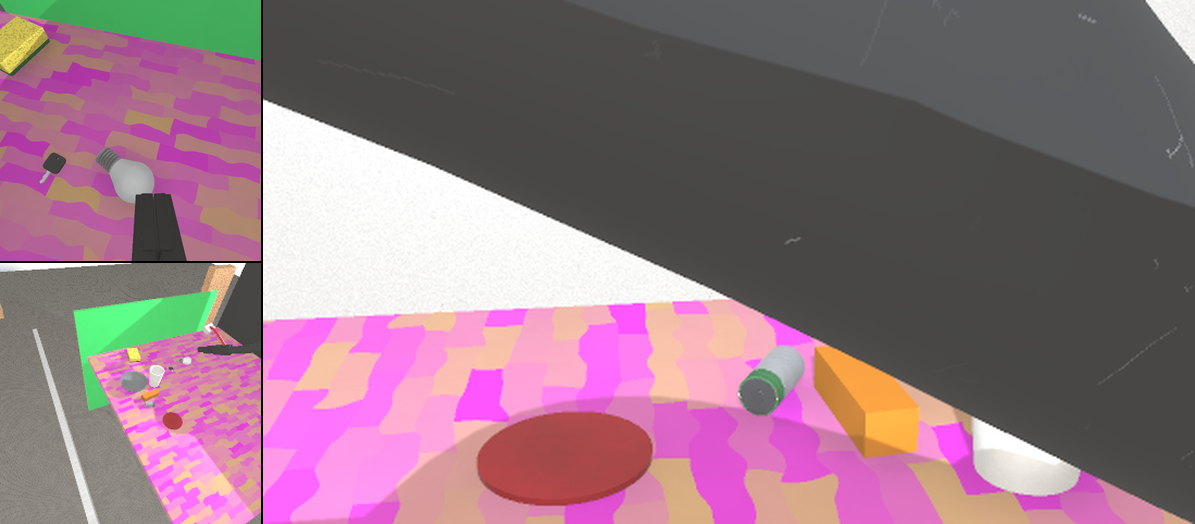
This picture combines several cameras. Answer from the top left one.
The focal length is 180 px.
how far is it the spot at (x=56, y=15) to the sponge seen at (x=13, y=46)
Approx. 316 mm
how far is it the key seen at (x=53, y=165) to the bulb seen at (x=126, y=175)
Approx. 123 mm
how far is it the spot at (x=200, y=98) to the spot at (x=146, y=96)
Approx. 94 mm
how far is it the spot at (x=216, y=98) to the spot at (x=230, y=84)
Approx. 44 mm
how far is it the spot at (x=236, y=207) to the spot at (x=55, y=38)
Approx. 444 mm
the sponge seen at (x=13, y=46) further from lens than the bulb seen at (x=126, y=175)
Yes
